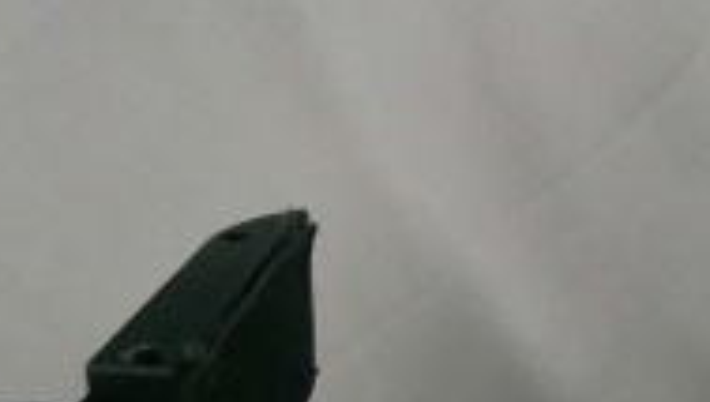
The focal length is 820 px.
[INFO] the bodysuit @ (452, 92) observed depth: 16.0cm.
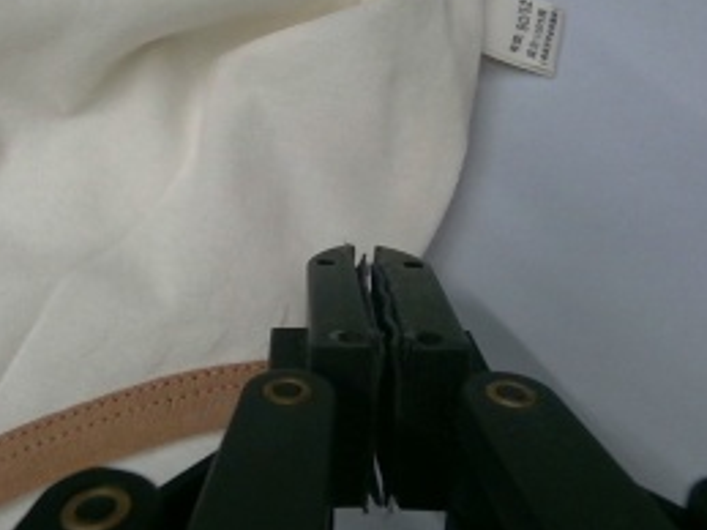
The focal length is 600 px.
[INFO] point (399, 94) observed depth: 11.6cm.
